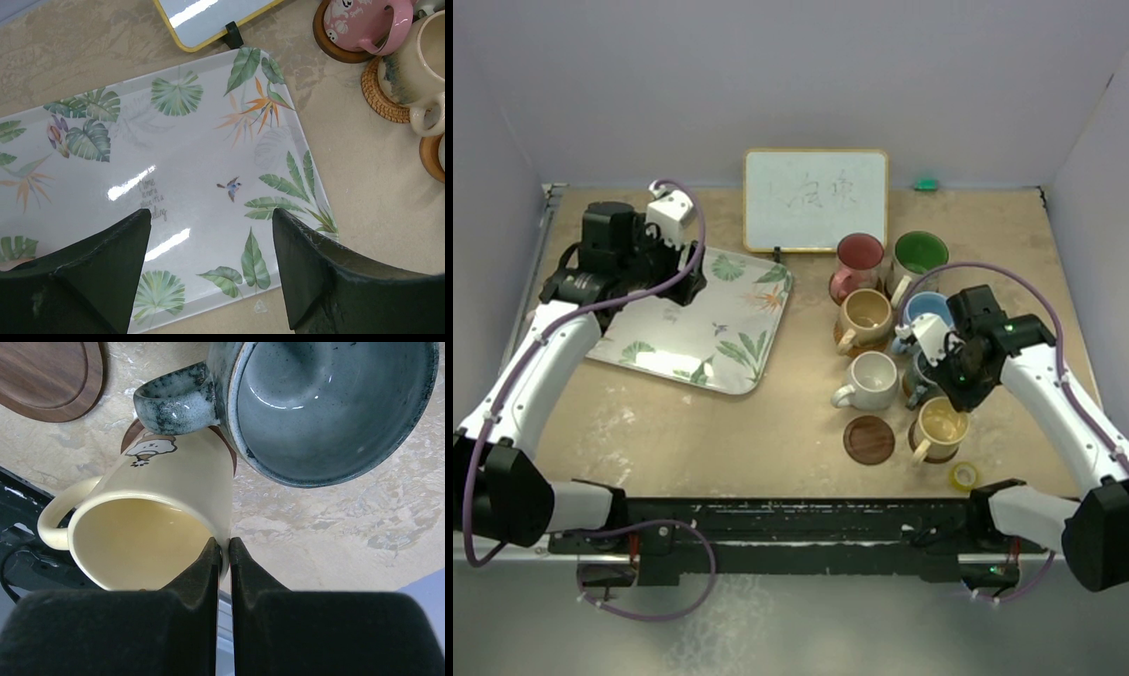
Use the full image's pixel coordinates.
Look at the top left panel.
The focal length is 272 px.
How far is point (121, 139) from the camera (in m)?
0.36
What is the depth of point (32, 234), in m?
0.34
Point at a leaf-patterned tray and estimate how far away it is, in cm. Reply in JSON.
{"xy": [195, 139], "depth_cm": 36.0}
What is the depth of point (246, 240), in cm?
34.3
